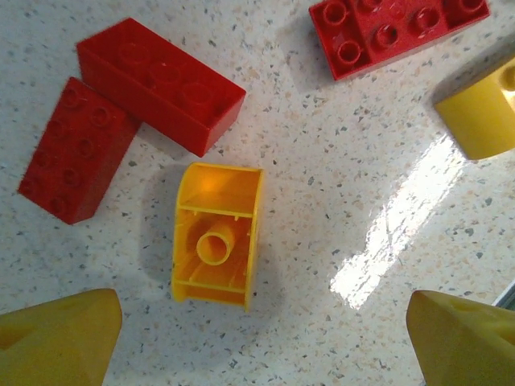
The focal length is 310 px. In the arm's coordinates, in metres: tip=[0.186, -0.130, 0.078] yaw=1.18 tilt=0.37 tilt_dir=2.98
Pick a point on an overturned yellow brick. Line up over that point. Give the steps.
Overturned yellow brick: pixel (216, 235)
Spot straight below the gripper: (274, 244)
Error right in the picture ≈ -0.020 m
Error up in the picture ≈ 0.015 m
Picture right, in the arm's axes = (cos(yaw), sin(yaw)) = (cos(1.18), sin(1.18)) = (0.381, 0.925)
Picture up, in the arm's axes = (-sin(yaw), cos(yaw)) = (-0.925, 0.381)
Move = error right × picture right + error up × picture up = -0.020 × (0.381, 0.925) + 0.015 × (-0.925, 0.381) = (-0.021, -0.013) m
Goal = tip + move = (0.186, -0.130) + (-0.021, -0.013) = (0.165, -0.143) m
Length of the move = √((-0.021)² + (-0.013)²) = 0.025 m
Lined up already (within 0.02 m)? 0.025 ≥ 0.02, so no
